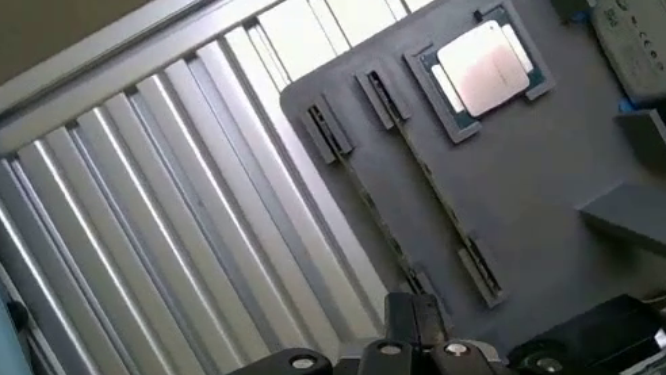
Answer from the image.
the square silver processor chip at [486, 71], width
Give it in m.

0.038 m

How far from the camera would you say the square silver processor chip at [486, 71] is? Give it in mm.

286 mm

